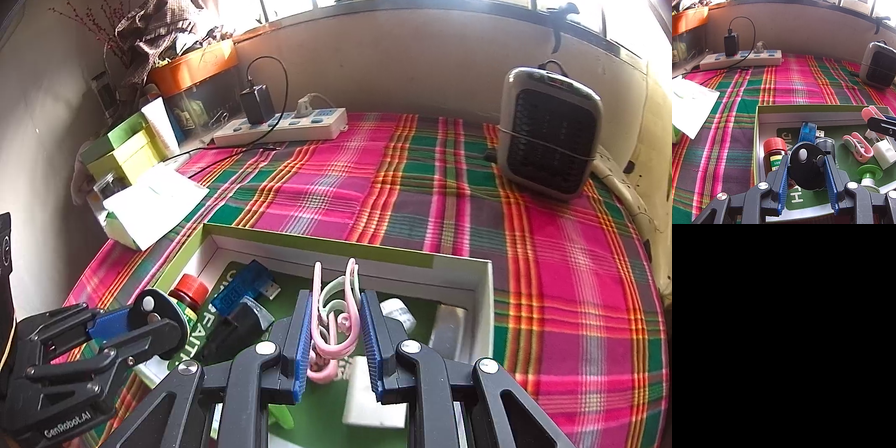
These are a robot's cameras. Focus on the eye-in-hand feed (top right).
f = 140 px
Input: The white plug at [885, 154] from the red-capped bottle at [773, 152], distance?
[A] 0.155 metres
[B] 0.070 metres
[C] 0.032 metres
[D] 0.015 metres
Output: [A] 0.155 metres
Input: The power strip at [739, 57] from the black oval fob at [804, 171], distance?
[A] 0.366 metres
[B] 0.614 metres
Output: [A] 0.366 metres
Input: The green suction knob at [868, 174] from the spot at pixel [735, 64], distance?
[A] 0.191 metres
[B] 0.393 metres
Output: [B] 0.393 metres
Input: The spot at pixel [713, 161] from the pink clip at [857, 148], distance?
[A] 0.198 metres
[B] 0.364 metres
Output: [A] 0.198 metres
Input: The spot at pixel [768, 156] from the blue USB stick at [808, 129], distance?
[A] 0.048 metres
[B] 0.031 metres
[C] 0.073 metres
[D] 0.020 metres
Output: [C] 0.073 metres
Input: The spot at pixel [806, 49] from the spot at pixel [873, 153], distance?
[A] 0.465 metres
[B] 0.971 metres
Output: [A] 0.465 metres
